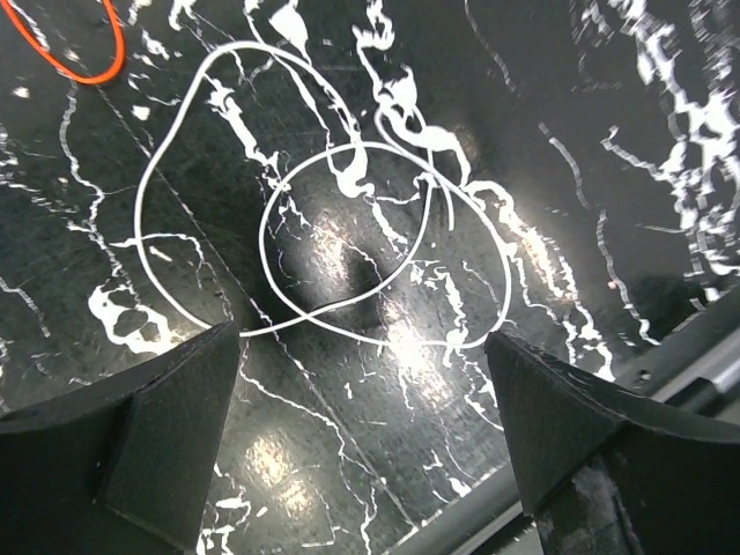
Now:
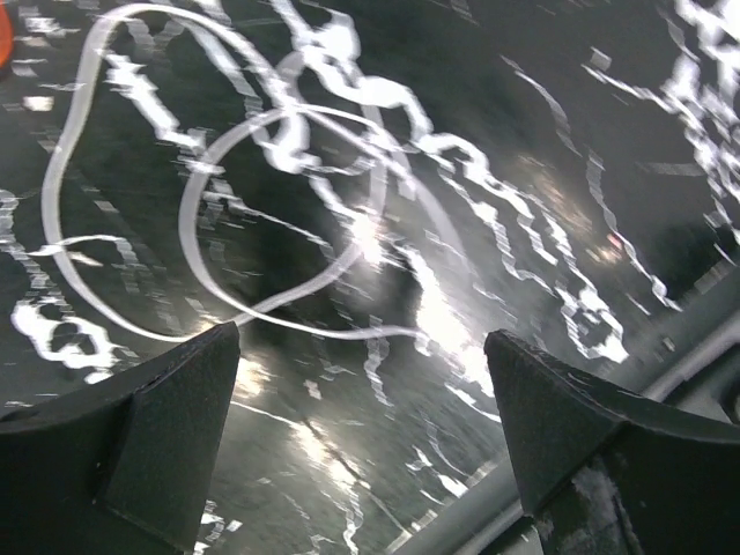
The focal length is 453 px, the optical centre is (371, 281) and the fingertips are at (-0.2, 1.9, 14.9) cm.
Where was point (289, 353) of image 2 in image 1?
[330, 354]
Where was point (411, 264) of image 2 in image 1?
[441, 285]
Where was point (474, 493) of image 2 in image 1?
[474, 495]
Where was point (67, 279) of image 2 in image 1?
[140, 270]
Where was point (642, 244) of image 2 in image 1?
[633, 289]
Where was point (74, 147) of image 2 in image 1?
[162, 154]
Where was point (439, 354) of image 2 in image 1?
[458, 366]
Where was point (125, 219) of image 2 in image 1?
[199, 222]
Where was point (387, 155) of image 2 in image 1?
[433, 190]
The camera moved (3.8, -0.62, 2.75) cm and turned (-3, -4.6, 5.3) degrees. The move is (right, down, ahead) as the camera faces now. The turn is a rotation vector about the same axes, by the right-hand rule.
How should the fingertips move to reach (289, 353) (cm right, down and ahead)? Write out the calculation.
Same point in image 1: (330, 354)
Lens distortion: small
Without the rotation = (330, 354) rotated by (3, 4.6, -5.3) degrees = (372, 331)
Disparity in x = 372 − 289 = 83 px
Pixels from centre = 372 − 371 = 1 px
Depth = (focal length × move right − pixels from centre × move ahead) / disparity = (453 × 3.8 − 1 × 2.75) / 83 = (1721.4 − 2.75) / 83 = 1718.65 / 83 = 20.7 cm
Right of the camera = (x − centre x) × depth / focal length = (289 − 371) × 20.7 / 453 = -3.7 cm
Down from the camera = (y − centre y) × depth / focal length = (353 − 281) × 20.7 / 453 = 3.3 cm
Offset = (right, down, depth) − fingertips = (-3.7, 3.3, 20.7) − (-0.2, 1.9, 14.9) = (-3.5, 1.4, 5.8) cm
Between the fingers? no
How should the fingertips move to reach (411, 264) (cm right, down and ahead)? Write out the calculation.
Same point in image 1: (441, 285)
Lens distortion: small
Without the rotation = (441, 285) rotated by (3, 4.6, -5.3) degrees = (478, 253)
Disparity in x = 478 − 411 = 67 px
Pixels from centre = 478 − 371 = 107 px
Depth = (focal length × move right − pixels from centre × move ahead) / disparity = (453 × 3.8 − 107 × 2.75) / 67 = (1721.4 − 294.25) / 67 = 1427.15 / 67 = 21.3 cm
Right of the camera = (x − centre x) × depth / focal length = (411 − 371) × 21.3 / 453 = 1.9 cm
Down from the camera = (y − centre y) × depth / focal length = (264 − 281) × 21.3 / 453 = -0.8 cm
Offset = (right, down, depth) − fingertips = (1.9, -0.8, 21.3) − (-0.2, 1.9, 14.9) = (2.1, -2.7, 6.4) cm
Between the fingers? no
